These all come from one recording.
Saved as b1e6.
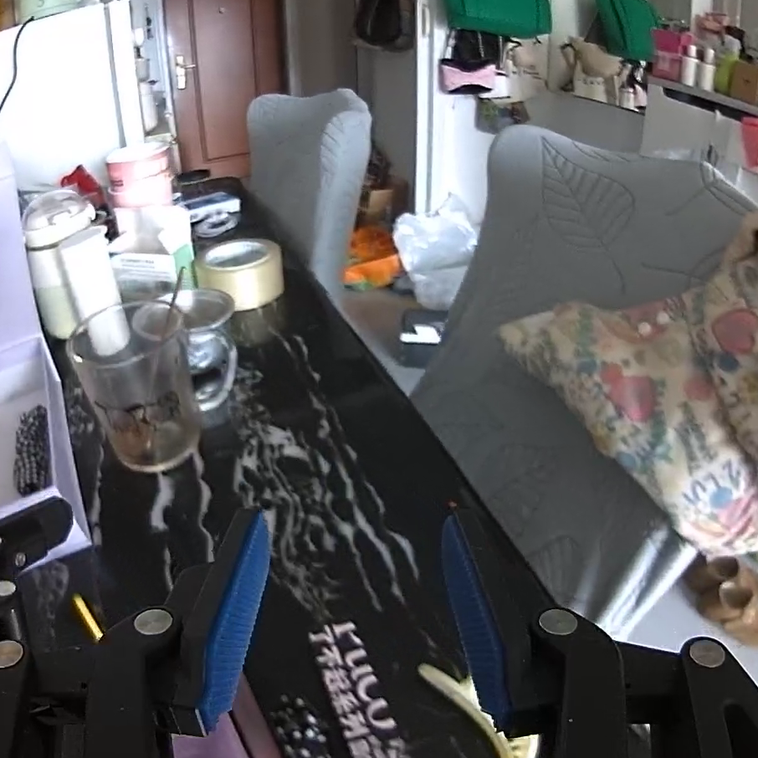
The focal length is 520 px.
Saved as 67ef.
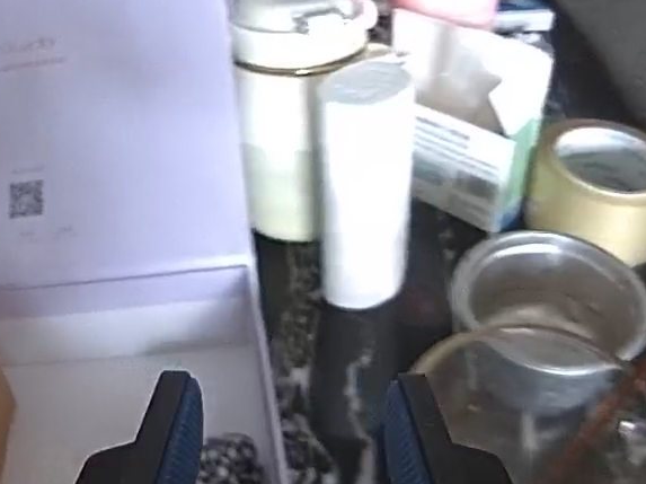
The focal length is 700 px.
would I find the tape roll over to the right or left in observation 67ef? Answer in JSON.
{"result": "right"}
